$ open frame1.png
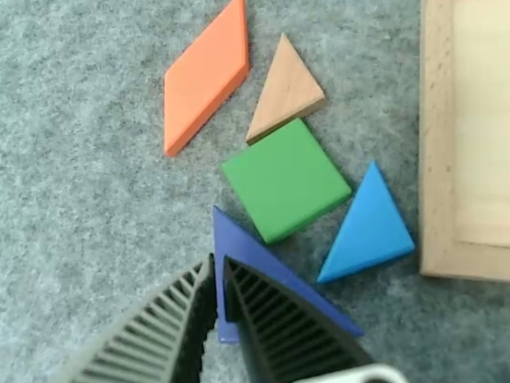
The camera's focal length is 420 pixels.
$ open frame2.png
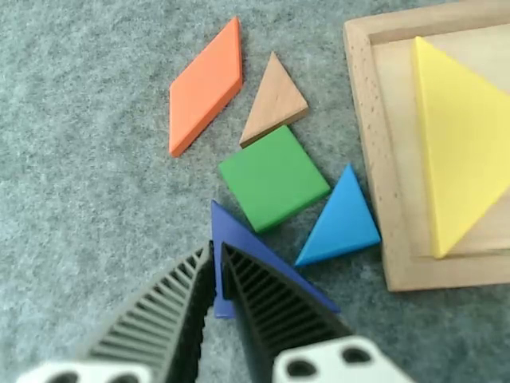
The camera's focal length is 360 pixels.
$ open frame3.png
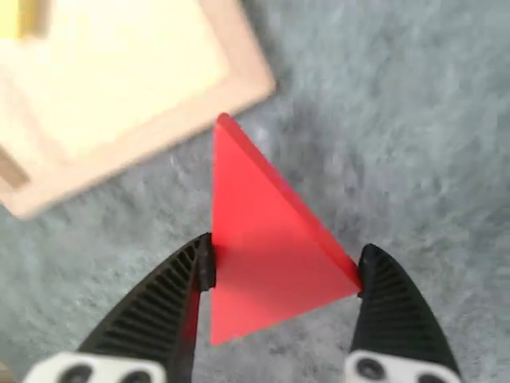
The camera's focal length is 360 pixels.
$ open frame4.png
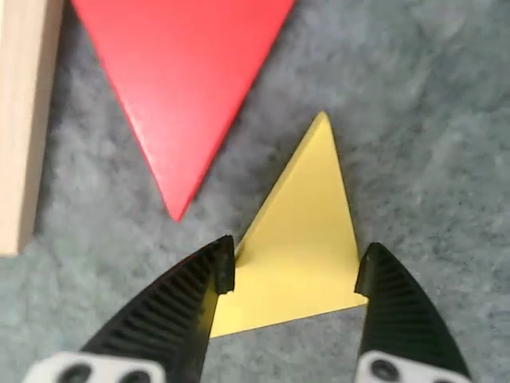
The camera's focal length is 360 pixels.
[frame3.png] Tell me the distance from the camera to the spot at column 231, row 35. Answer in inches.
4.6 inches
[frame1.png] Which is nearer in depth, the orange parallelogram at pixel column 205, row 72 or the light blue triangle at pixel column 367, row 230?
the light blue triangle
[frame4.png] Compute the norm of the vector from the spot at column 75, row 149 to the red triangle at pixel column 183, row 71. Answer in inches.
1.7 inches
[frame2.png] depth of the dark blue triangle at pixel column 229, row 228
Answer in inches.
5.6 inches
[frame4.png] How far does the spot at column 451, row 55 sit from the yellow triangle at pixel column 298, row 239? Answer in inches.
2.7 inches
